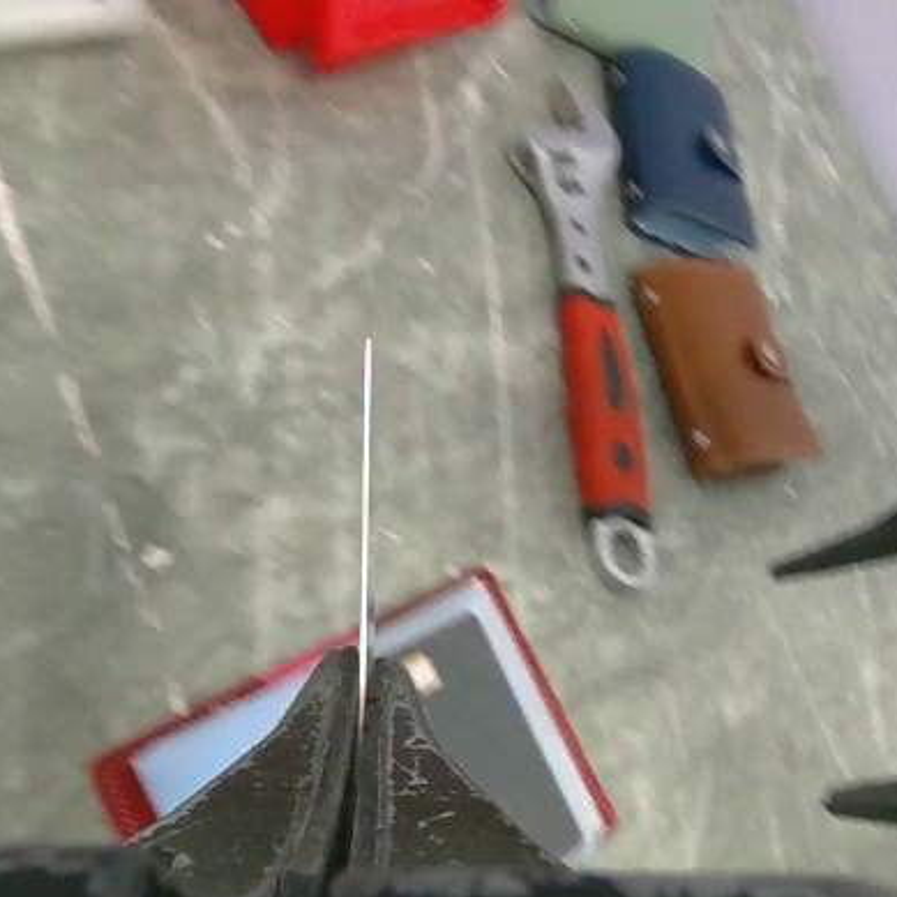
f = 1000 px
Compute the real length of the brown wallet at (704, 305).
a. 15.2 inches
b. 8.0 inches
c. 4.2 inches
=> c. 4.2 inches
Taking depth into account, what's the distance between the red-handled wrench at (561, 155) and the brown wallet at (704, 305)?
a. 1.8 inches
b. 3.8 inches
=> b. 3.8 inches
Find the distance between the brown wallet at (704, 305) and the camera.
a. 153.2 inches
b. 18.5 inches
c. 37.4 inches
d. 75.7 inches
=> b. 18.5 inches
